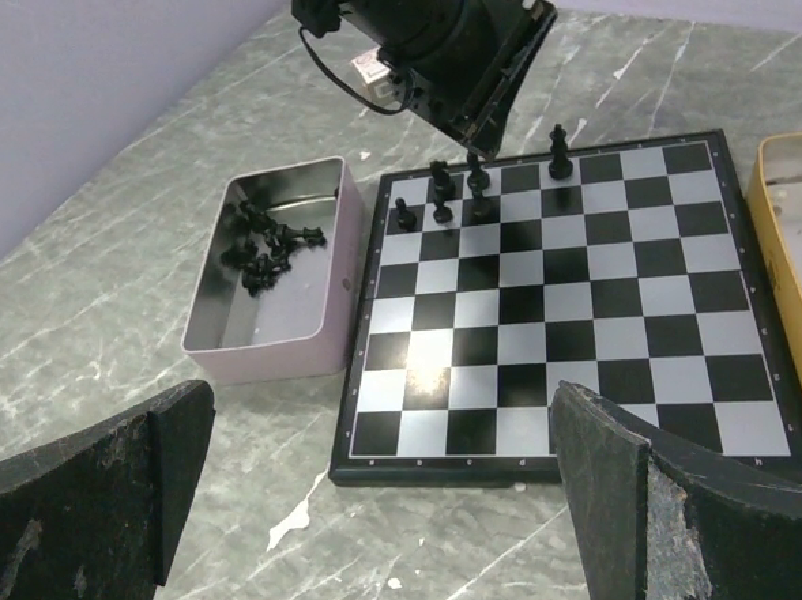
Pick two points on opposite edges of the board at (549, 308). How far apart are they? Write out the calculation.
Physical span ≈ 27.8 cm
Endpoints: (360, 308), (775, 308)
Span in the image = 775 - 360 = 415 px
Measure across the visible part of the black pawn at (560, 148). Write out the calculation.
Physical span ≈ 4.2 cm
Endpoints: (560, 125), (560, 178)
Span in the image = 178 - 125 = 53 px
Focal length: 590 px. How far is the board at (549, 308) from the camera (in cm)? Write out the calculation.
Distance from the camera = focal length · physical span / span in the image = 590 · 27.8 / 415 = 39.5 cm
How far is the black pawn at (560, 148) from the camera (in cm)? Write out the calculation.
Distance from the camera = focal length · physical span / span in the image = 590 · 4.2 / 53 = 46.8 cm
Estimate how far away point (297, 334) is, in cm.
47.7
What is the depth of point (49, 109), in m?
0.660
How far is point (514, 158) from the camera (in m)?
0.505
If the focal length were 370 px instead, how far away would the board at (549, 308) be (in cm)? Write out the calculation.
Distance from the camera = focal length · physical span / span in the image = 370 · 27.8 / 415 = 24.8 cm
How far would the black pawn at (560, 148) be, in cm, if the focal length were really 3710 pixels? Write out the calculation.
Distance from the camera = focal length · physical span / span in the image = 3710 · 4.2 / 53 = 294.0 cm
